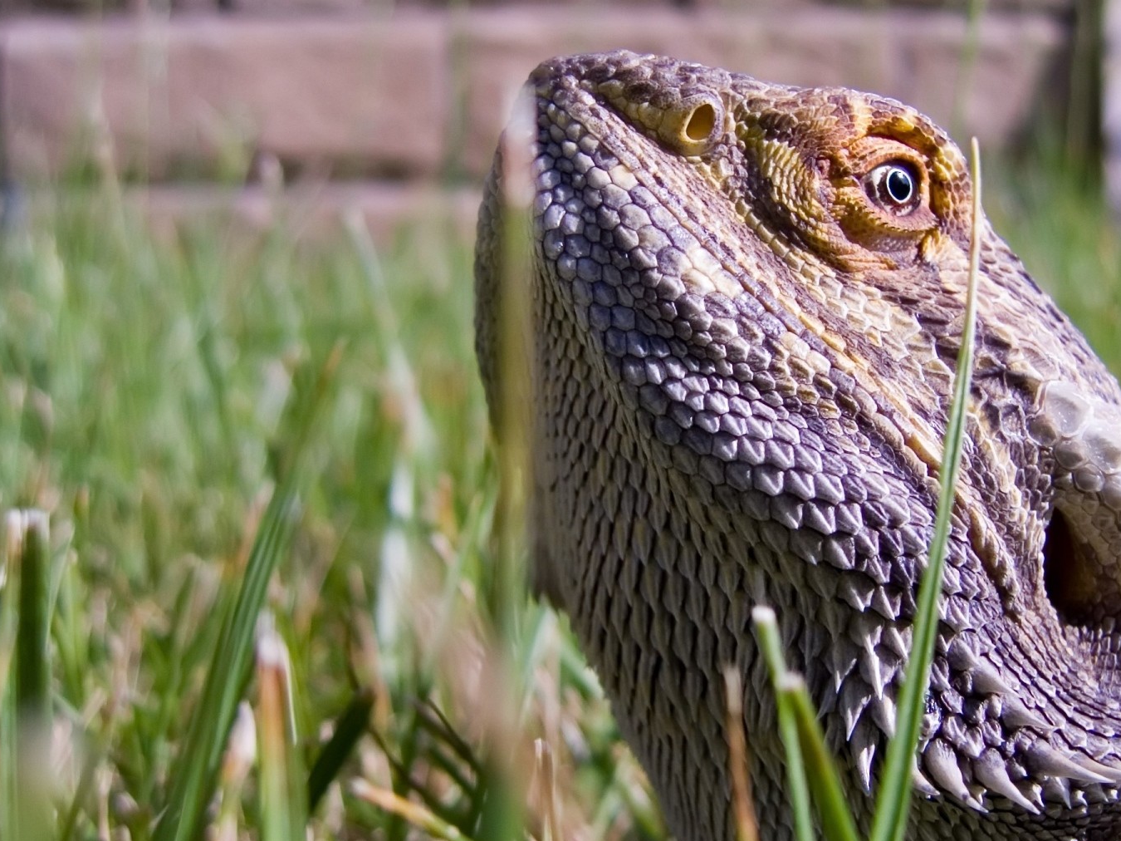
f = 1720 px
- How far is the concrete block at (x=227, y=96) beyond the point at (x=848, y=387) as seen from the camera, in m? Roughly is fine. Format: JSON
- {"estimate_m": 0.85}
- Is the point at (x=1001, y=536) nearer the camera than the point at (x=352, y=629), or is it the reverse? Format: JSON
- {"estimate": "point at (x=1001, y=536)"}
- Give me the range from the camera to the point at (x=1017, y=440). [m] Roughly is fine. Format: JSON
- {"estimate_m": 0.30}
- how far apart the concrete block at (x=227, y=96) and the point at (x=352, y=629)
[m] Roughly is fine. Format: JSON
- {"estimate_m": 0.74}
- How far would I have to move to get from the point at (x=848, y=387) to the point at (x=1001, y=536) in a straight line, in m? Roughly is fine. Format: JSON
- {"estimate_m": 0.04}
